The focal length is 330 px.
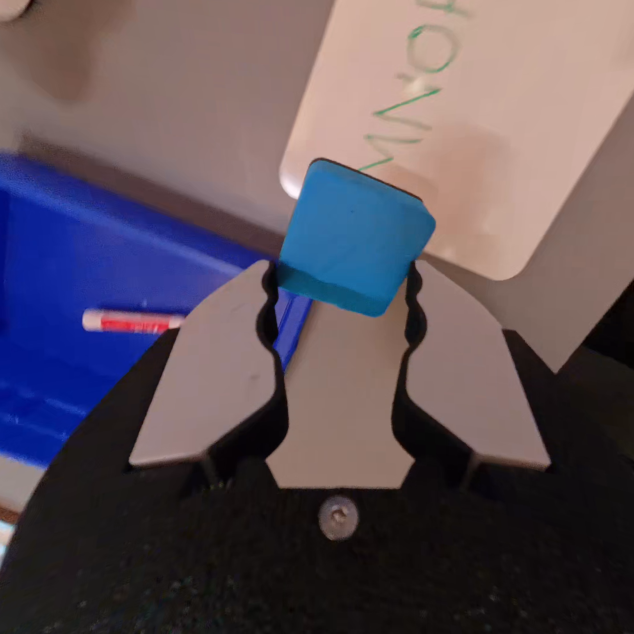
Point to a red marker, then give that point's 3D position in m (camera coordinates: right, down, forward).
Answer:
(131, 321), at (-0.170, 0.001, 0.322)

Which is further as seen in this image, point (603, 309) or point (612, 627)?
point (603, 309)

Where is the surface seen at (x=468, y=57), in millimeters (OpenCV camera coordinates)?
(114, -195, 222)

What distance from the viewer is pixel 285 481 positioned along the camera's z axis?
0.412 metres

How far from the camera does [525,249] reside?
273mm

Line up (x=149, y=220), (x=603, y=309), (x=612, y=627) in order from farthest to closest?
(x=603, y=309) → (x=149, y=220) → (x=612, y=627)

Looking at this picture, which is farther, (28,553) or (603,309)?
(603,309)

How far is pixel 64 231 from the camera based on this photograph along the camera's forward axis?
0.314 metres

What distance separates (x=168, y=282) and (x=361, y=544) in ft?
1.042

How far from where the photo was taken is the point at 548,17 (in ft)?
0.676

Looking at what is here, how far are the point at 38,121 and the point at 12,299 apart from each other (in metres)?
0.174

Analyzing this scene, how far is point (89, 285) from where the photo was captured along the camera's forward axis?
33.4cm

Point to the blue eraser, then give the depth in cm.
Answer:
(352, 242), 11.9 cm

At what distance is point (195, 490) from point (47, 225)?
1.155 feet

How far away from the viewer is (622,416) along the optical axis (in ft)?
1.252

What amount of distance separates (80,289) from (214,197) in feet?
0.538

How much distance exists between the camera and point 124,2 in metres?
0.239

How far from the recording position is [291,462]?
40.0 cm

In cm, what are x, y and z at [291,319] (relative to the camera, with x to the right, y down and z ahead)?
(-1.9, -0.1, 27.1)
